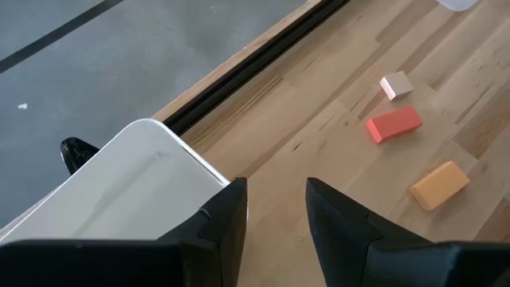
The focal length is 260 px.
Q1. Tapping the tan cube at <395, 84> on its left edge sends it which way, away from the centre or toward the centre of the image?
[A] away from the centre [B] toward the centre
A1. A

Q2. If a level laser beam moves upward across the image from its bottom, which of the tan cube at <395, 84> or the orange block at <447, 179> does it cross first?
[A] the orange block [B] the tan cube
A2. A

